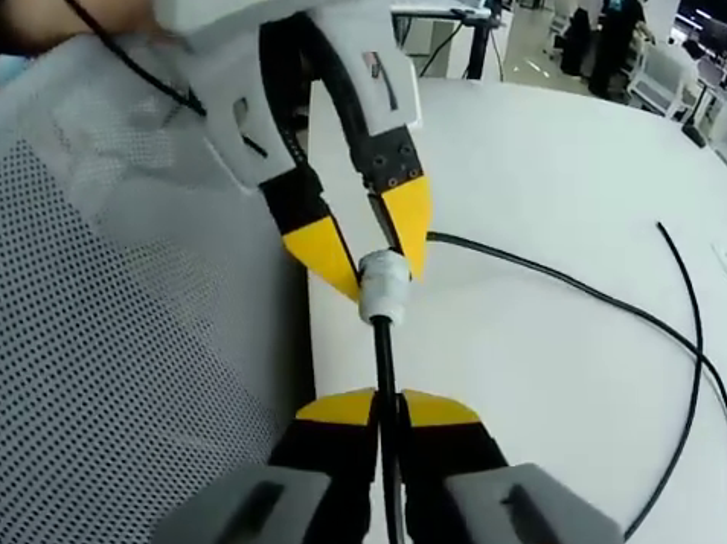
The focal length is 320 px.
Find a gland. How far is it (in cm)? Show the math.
Location: (383, 281)
Edges: (360, 286), (409, 288)
Size in the image = √((409 − 360)² + (288 − 286)²) = 49 px
True size ≈ 1.9 cm
Distance = focal length × true size ÷ size in the image = 320 × 1.9 ÷ 49 = 12.4 cm
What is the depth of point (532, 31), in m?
3.75
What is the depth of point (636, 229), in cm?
31.8
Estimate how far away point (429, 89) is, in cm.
49.0
